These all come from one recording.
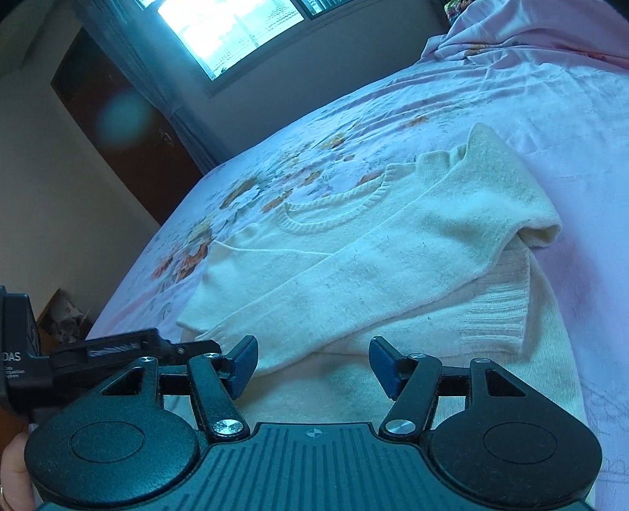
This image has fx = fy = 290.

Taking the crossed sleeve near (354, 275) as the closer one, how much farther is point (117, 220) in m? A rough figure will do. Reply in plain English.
The depth offset of point (117, 220) relative to the crossed sleeve near (354, 275) is 2.05m.
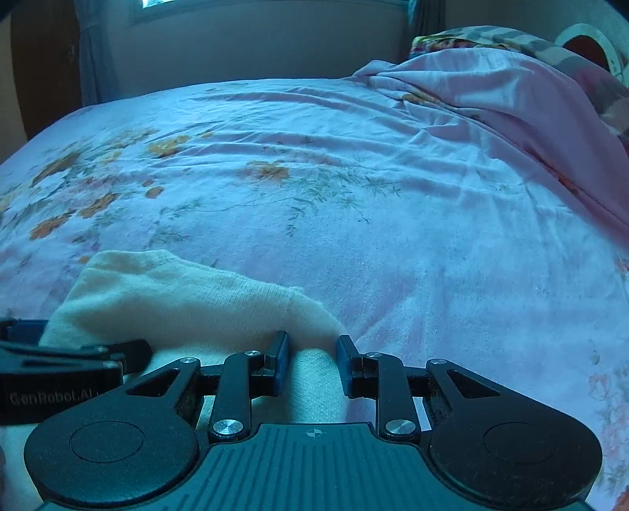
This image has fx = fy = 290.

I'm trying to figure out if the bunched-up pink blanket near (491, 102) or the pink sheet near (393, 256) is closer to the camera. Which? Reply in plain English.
Of the bunched-up pink blanket near (491, 102) and the pink sheet near (393, 256), the lower depth value goes to the pink sheet.
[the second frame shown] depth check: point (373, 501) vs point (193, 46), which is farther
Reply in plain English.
In terms of distance to the camera, between point (373, 501) and point (193, 46) the larger belongs to point (193, 46).
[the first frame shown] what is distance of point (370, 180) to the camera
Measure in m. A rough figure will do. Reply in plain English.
From where the picture was taken, point (370, 180) is about 0.36m away.
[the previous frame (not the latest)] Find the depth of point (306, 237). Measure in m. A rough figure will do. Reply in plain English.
Point (306, 237) lies at roughly 0.34m from the camera.
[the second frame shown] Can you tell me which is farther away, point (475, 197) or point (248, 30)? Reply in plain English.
Measured from the camera, the farther of point (475, 197) and point (248, 30) is point (248, 30).
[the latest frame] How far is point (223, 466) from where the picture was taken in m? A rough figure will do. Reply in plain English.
The depth of point (223, 466) is 0.04m.
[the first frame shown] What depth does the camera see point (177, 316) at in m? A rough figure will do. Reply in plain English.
Point (177, 316) is at a depth of 0.41m.
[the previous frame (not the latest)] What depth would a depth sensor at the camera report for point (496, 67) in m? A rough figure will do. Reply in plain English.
Along the camera's viewing axis, point (496, 67) is 0.43m out.
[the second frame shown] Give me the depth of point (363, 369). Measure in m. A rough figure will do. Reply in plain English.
Judging by eye, point (363, 369) is 0.10m from the camera.
